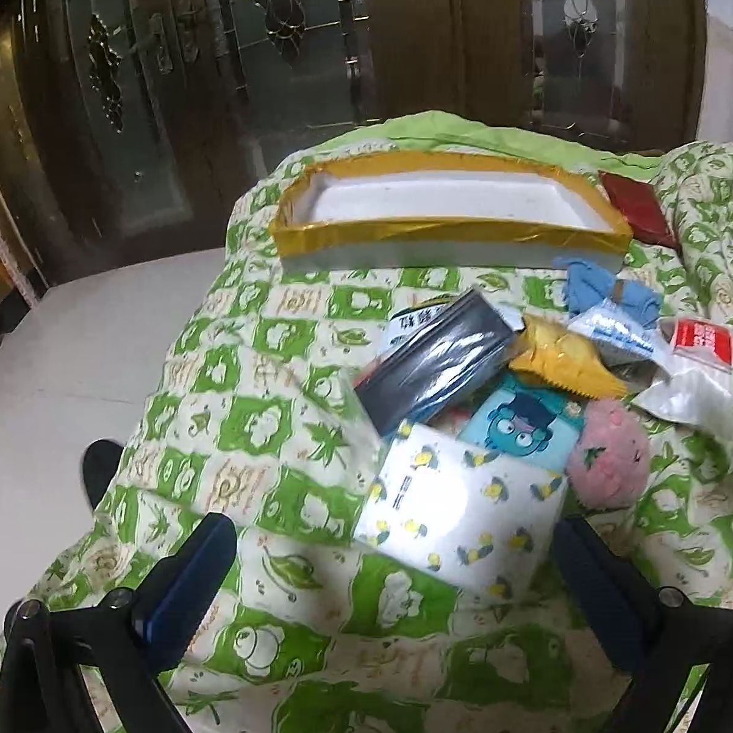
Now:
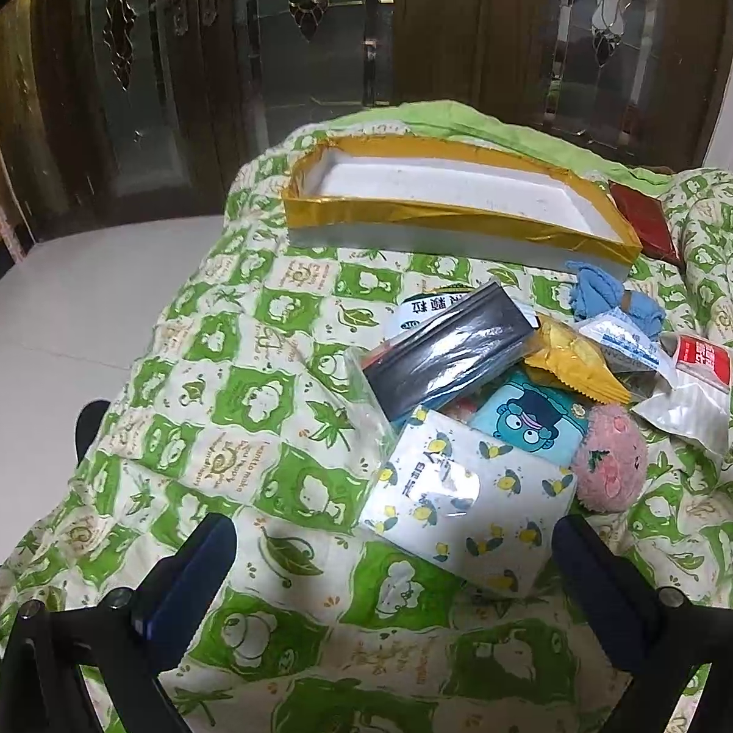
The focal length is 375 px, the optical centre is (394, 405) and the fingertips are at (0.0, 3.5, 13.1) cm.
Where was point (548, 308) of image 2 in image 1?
[541, 308]
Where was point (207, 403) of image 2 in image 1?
[212, 432]
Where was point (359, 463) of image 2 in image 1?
[356, 479]
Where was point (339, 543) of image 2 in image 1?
[336, 558]
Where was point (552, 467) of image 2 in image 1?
[540, 471]
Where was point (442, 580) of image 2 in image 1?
[438, 588]
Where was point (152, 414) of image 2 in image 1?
[164, 446]
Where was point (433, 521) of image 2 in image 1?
[424, 532]
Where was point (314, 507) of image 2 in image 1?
[315, 523]
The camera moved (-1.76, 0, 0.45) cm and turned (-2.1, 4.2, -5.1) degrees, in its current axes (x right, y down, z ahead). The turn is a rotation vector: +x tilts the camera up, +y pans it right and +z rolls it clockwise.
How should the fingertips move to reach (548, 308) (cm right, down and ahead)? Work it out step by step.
In image 1: (541, 308)
Lens distortion: noticeable, but triangulation still works here
Without the rotation = (541, 308) rotated by (2.1, -4.2, 5.1) degrees = (520, 308)
Disparity in x = 520 - 548 = -28 px
Pixels from centre = 520 - 394 = 126 px
Depth = (focal length × move right - pixels from centre × move ahead) / disparity = (375 × (-1.76) - 126 × 0.45) / (-28) = (-660 - 56.7) / (-28) = -716.7 / (-28) = 25.6 cm
Right of the camera ≈ 11.4 cm
Down from the camera ≈ -7.2 cm
From the fingertips = (right, down, depth) - fingertips = (11.4, -7.2, 25.6) - (0.0, 3.5, 13.1) = (11.4, -10.7, 12.5) cm
Between the fingers? no
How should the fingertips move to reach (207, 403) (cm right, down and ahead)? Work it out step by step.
In image 1: (212, 432)
Lens distortion: noticeable, but triangulation still works here
Without the rotation = (212, 432) rotated by (2.1, -4.2, 5.1) degrees = (176, 401)
Disparity in x = 176 - 207 = -31 px
Pixels from centre = 176 - 394 = -218 px
Depth = (focal length × move right - pixels from centre × move ahead) / disparity = (375 × (-1.76) - (-218) × 0.45) / (-31) = (-660 - (-98.1)) / (-31) = -561.9 / (-31) = 18.1 cm
Right of the camera ≈ -9.9 cm
Down from the camera ≈ -0.1 cm
From the fingertips = (right, down, depth) - fingertips = (-9.9, -0.1, 18.1) - (0.0, 3.5, 13.1) = (-9.9, -3.6, 5.0) cm
Between the fingers? no
